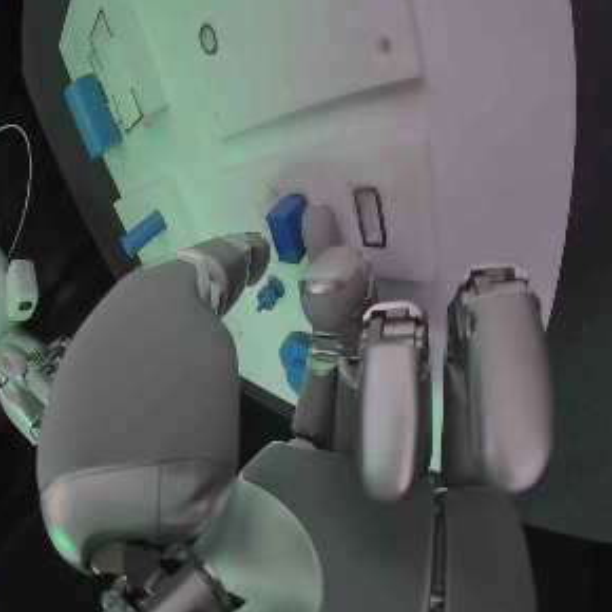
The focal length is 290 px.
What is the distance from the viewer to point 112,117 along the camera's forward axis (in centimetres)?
18.6

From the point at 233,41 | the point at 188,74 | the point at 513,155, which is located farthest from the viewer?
the point at 188,74

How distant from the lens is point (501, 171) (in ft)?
0.275

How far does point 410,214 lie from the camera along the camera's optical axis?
10.6 centimetres

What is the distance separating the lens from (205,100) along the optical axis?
0.125 m

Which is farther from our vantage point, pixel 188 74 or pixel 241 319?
pixel 241 319

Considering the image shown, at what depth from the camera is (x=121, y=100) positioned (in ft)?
0.471

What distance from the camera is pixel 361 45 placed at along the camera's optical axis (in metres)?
0.079

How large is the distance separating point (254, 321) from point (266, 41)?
0.584 ft

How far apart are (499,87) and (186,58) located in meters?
0.139

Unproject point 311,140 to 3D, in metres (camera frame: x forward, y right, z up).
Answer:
(0.118, 0.003, 0.058)

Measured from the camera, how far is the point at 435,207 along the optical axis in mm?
105

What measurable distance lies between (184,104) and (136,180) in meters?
0.116

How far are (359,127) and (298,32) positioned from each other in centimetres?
3.8

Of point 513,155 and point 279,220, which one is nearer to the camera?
point 513,155

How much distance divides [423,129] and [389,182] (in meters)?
0.021

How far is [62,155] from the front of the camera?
1.116 ft

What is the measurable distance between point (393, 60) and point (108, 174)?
32.5 cm

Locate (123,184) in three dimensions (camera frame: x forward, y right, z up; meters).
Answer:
(0.243, -0.185, 0.098)

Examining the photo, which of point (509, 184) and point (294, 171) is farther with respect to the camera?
point (294, 171)

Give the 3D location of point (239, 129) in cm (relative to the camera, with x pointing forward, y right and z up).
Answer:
(12.5, -3.2, 6.8)

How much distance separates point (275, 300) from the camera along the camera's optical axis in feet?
0.624

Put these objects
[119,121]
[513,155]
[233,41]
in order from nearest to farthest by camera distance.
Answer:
[513,155] → [233,41] → [119,121]
